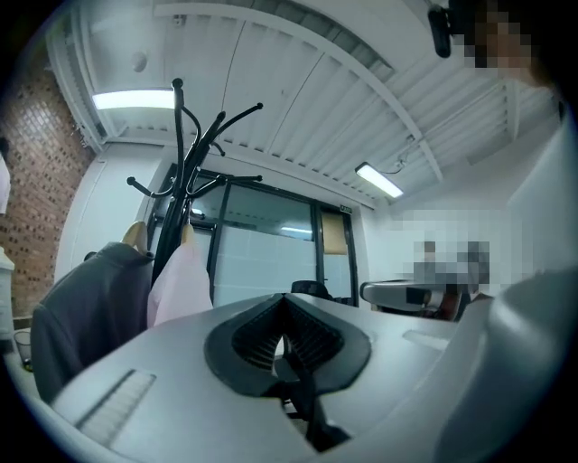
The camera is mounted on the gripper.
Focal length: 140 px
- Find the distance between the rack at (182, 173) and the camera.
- 0.245 m
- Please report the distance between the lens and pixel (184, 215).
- 0.249 m
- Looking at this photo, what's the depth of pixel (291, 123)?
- 1.439 m
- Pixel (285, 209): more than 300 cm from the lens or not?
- no
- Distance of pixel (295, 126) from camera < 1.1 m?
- no
